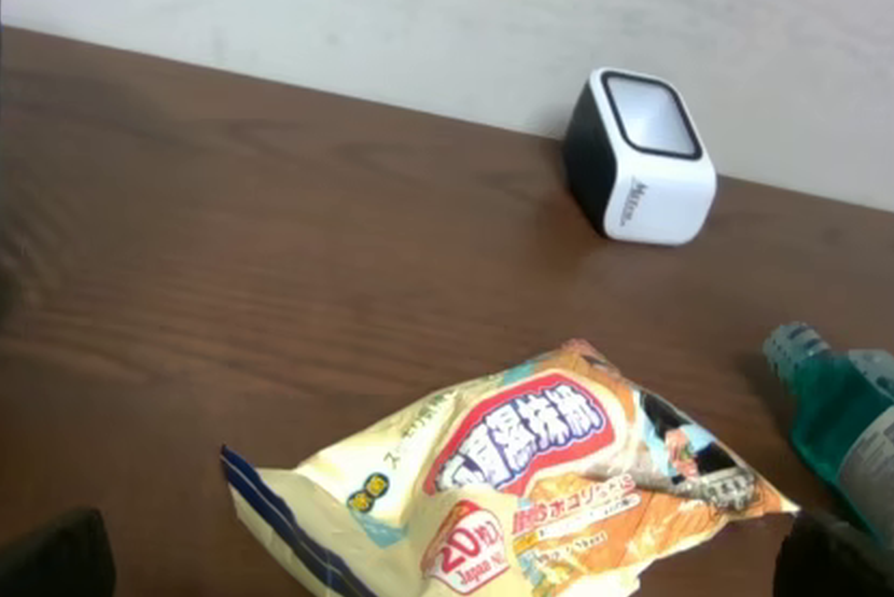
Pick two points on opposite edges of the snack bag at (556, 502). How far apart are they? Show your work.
Actual size ~ 17.4 cm
Edges: (301, 582), (727, 450)
Size in pixels = sqrt((727 - 301)**2 + (582 - 450)**2) = 446 px
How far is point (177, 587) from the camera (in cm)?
23.9
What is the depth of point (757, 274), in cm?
53.9
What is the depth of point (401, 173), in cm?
50.9
